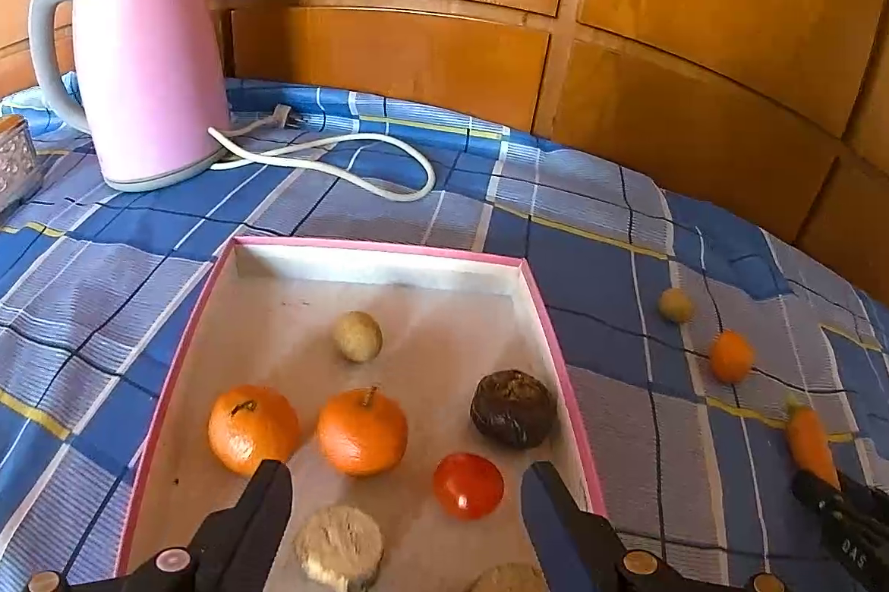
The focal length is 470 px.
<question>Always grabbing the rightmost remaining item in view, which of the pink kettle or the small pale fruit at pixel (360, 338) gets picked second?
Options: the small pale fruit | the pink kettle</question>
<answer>the pink kettle</answer>
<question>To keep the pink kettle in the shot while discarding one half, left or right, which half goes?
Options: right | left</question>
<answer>right</answer>
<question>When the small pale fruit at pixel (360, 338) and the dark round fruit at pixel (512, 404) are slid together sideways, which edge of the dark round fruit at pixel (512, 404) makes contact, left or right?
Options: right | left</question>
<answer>left</answer>
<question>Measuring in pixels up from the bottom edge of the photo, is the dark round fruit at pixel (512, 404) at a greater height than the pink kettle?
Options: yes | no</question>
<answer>no</answer>
